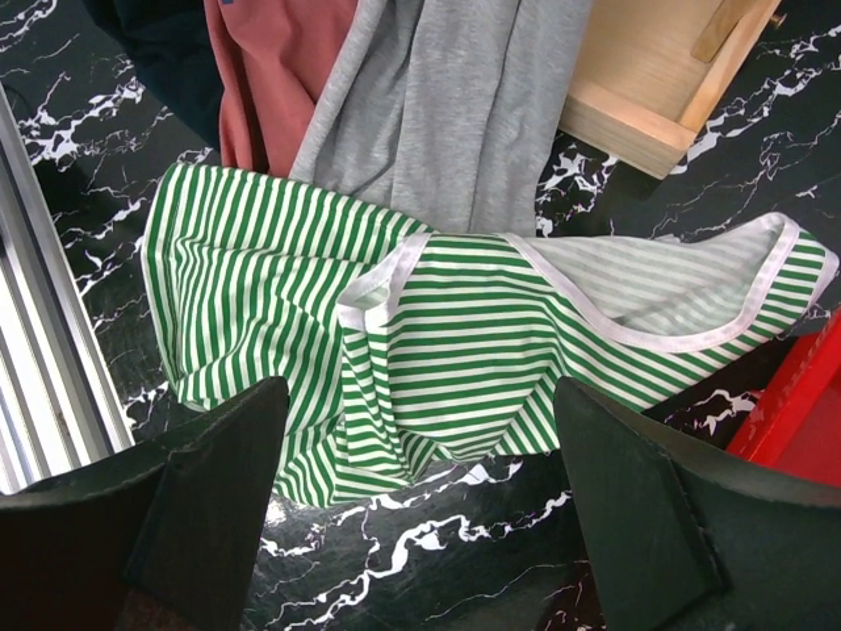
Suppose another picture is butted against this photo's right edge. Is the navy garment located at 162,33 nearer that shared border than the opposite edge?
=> No
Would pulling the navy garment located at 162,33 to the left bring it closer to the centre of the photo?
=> No
